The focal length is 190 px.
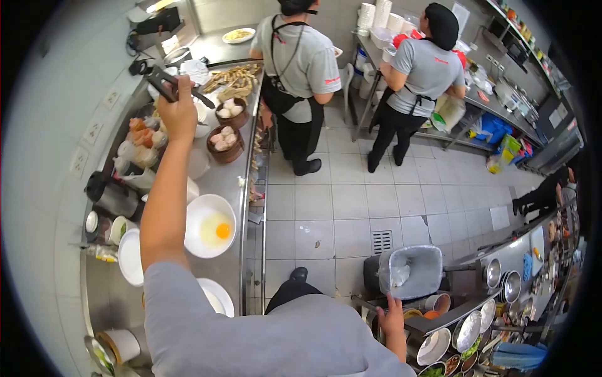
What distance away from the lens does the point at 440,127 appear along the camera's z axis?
1.582 metres

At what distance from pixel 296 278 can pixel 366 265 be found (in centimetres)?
55.9

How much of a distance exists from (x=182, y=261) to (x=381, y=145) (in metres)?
1.430

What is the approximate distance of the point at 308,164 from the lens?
1.521m

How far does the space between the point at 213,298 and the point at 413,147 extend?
215.5 cm

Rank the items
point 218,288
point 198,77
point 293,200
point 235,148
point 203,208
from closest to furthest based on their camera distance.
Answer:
point 218,288, point 203,208, point 235,148, point 198,77, point 293,200

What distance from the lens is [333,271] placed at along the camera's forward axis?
1391 millimetres

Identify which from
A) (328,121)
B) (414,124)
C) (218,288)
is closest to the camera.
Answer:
(218,288)

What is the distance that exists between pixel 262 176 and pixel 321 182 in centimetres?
54.5

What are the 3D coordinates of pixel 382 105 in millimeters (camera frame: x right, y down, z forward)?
(530, -526, 1030)

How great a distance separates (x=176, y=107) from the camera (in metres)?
0.263

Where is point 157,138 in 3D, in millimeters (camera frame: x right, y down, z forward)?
(-475, -178, 512)

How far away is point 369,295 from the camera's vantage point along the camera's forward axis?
51.97 inches

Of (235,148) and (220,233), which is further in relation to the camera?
(235,148)

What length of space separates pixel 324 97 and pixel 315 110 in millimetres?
180

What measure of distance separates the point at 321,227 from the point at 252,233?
542mm

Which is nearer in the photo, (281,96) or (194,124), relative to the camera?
(194,124)

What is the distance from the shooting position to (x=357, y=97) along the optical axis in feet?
5.548

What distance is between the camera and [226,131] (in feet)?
2.097

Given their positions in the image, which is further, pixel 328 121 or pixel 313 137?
pixel 328 121

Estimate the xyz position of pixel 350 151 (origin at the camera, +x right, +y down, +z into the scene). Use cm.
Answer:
(49.6, -37.6, 174.9)

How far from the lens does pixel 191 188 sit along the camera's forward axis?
1.979ft

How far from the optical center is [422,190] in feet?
5.341
